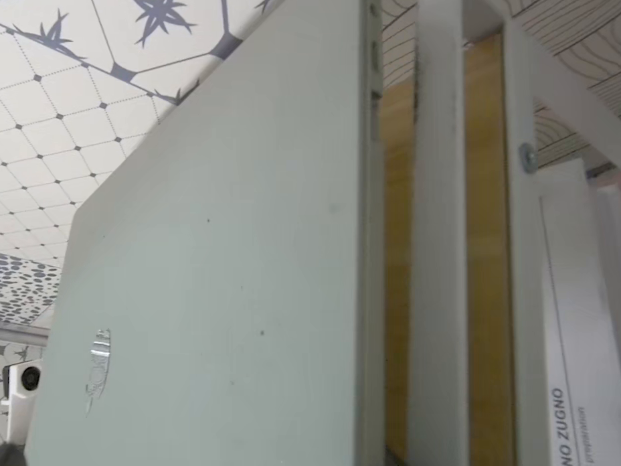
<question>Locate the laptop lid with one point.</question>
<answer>[208, 339]</answer>
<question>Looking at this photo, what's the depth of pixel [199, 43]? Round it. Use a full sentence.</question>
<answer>Looking through the camera, pixel [199, 43] is about 0.31 metres away.</answer>
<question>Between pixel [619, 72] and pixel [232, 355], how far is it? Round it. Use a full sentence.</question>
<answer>The Euclidean distance from pixel [232, 355] to pixel [619, 72] measures 0.39 metres.</answer>
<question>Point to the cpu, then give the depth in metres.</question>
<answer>I'd need a view that shows the cpu, and this one doesn't.</answer>
